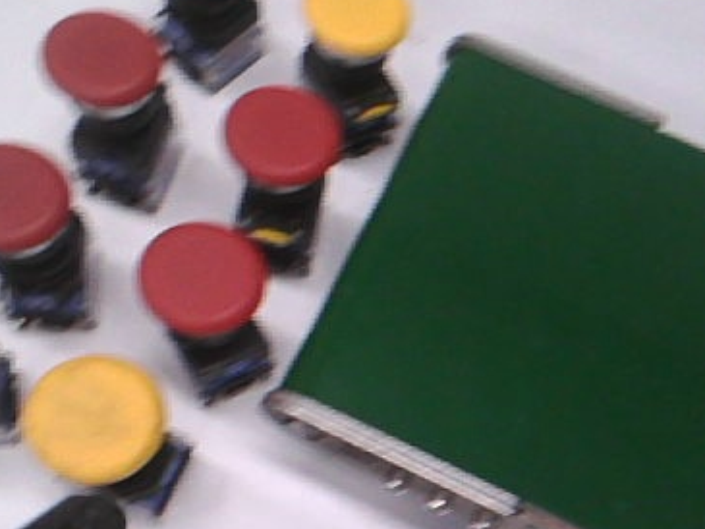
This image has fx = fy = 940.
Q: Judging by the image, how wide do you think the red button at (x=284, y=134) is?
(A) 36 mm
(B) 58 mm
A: (A) 36 mm
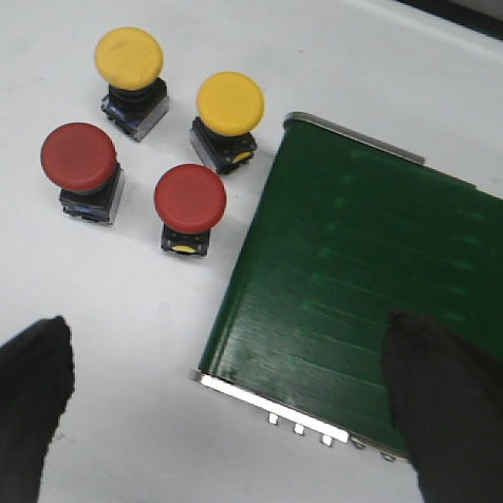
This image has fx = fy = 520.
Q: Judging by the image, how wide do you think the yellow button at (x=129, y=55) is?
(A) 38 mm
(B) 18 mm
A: (A) 38 mm
